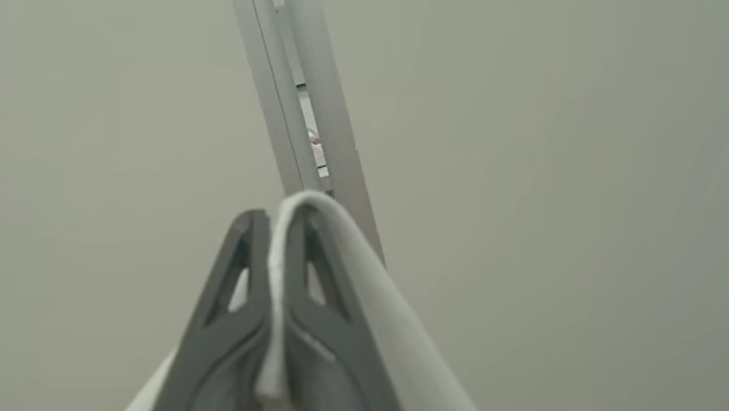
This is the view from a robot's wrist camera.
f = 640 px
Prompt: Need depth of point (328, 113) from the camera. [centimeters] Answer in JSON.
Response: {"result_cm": 59.4}

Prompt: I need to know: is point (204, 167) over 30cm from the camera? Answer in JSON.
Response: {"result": true}

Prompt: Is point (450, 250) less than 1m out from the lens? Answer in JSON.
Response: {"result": true}

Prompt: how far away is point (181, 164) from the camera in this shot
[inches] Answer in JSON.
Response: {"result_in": 23.9}

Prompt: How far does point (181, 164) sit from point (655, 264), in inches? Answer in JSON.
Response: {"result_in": 17.2}

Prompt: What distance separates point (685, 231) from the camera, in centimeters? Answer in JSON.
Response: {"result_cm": 60.6}

